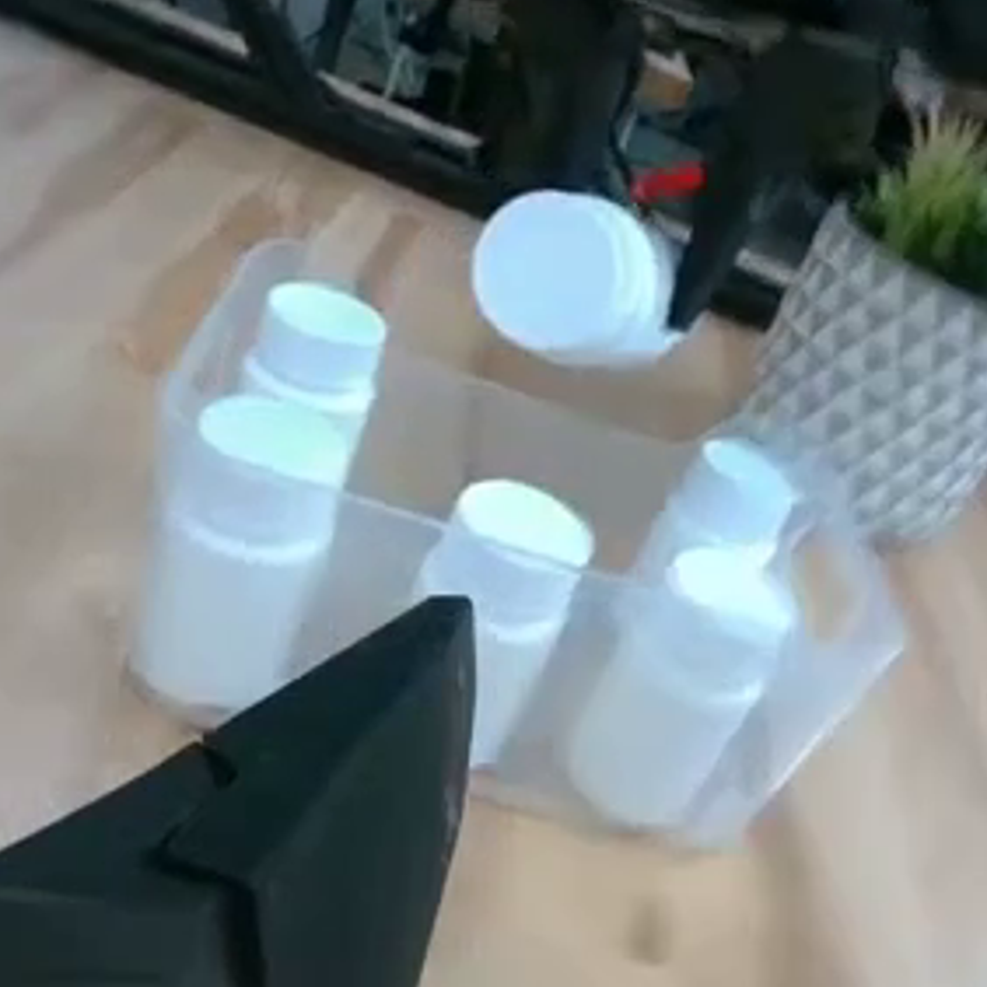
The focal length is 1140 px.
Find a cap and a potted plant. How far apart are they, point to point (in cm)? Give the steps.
Cap: at (512, 551), depth: about 27.0 cm
Potted plant: at (950, 281), depth: about 52.2 cm
Gap in the image plane: about 19.9 cm
Depth gap = 52.2 - 27.0 = 25.2 cm
Straight-line distance = sqrt(gap in the image plane^2 + depth gap^2) = sqrt(19.9^2 + 25.2^2) = 32.1 cm
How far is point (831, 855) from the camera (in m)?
0.347
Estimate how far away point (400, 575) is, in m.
0.273
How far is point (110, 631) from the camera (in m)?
0.300
